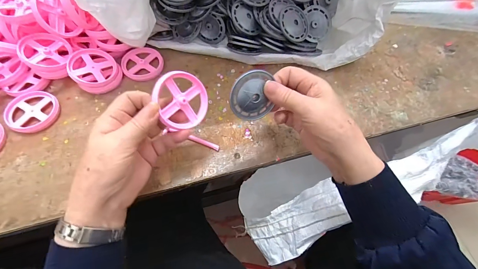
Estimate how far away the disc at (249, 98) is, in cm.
26.8
